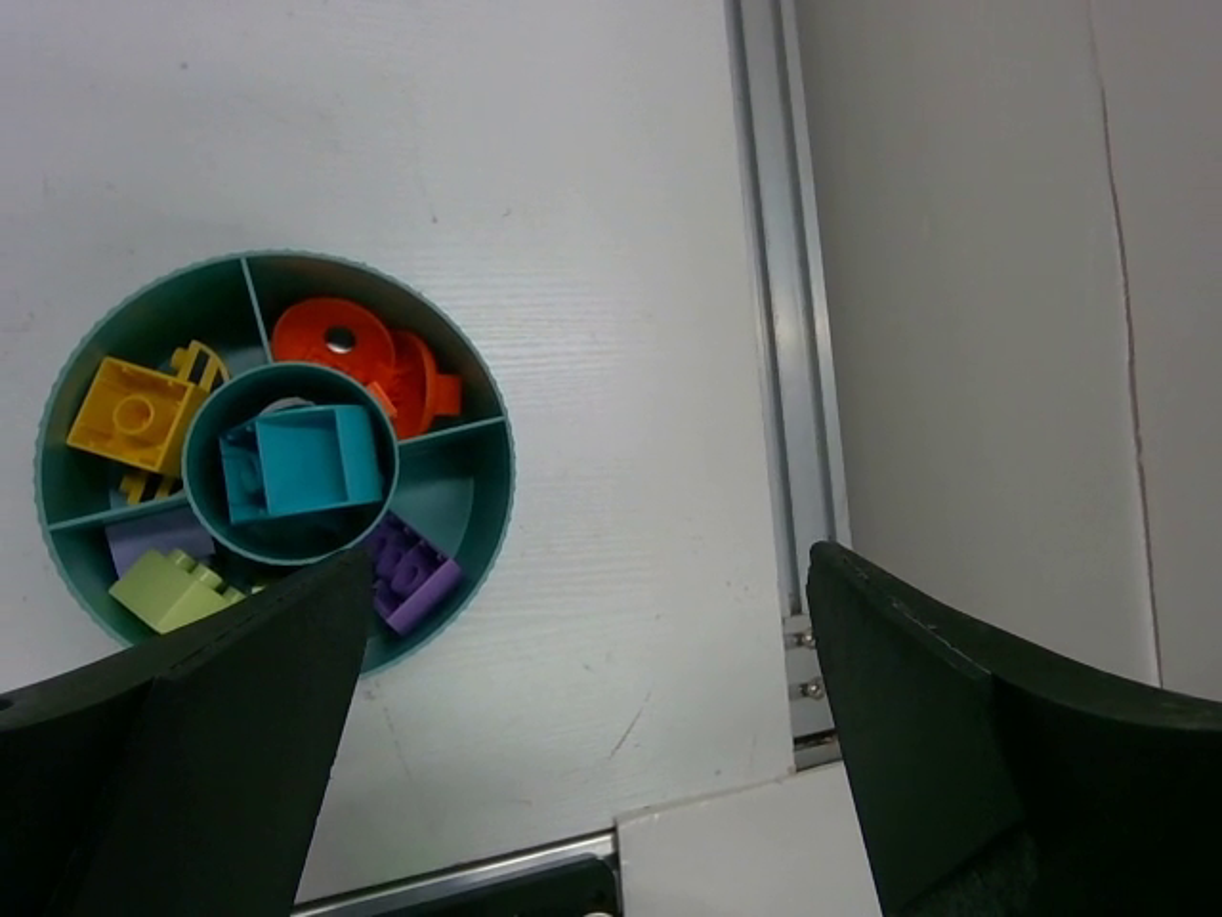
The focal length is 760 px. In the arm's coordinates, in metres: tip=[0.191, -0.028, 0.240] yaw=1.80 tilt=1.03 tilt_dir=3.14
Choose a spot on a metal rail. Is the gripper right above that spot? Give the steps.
Metal rail: pixel (776, 287)
Going straight down, the gripper lands at: (465, 559)
Offset right in the image ≈ 0.194 m
Offset up in the image ≈ 0.156 m
Image right, in the arm's axes = (cos(yaw), sin(yaw)) = (cos(1.80), sin(1.80)) = (-0.227, 0.974)
Image up, in the arm's axes = (-sin(yaw), cos(yaw)) = (-0.974, -0.227)
Move = offset right × image right + offset up × image up = 0.194 × (-0.227, 0.974) + 0.156 × (-0.974, -0.227) = (-0.196, 0.154) m
Goal = tip + move = (0.191, -0.028) + (-0.196, 0.154) = (-0.005, 0.126) m
Length of the move = √((-0.196)² + 0.154²) = 0.249 m
Lined up (within 0.02 m)? 0.249 ≥ 0.02, so no
